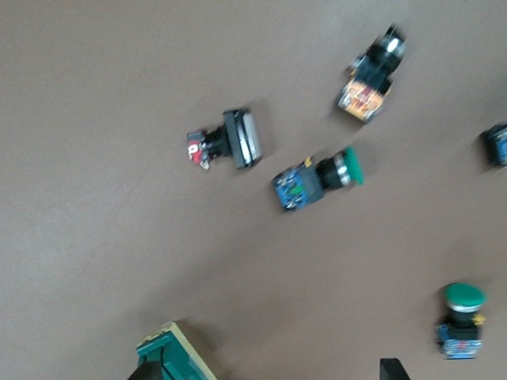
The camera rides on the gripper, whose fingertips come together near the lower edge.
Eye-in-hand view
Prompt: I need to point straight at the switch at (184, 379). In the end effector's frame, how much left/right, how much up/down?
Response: Left by 4.0 inches; down by 4.6 inches.

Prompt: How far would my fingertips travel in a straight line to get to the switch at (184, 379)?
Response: Roughly 10.2 inches.

